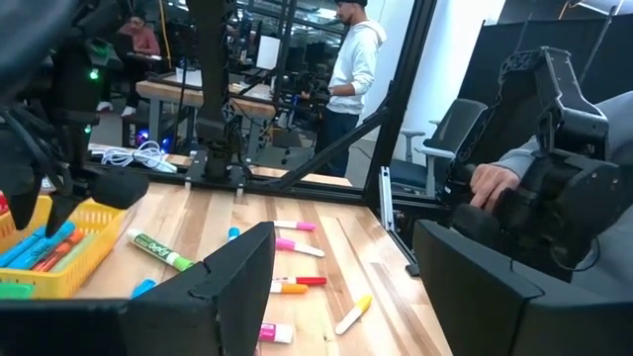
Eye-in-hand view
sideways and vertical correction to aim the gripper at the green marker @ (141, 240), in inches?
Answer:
Correction is 10.2 inches left and 7.0 inches down.
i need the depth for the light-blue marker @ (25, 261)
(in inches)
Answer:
Maybe 13.5 inches.
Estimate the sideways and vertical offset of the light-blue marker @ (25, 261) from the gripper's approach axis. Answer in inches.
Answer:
Go 12.9 inches left and 5.6 inches down.
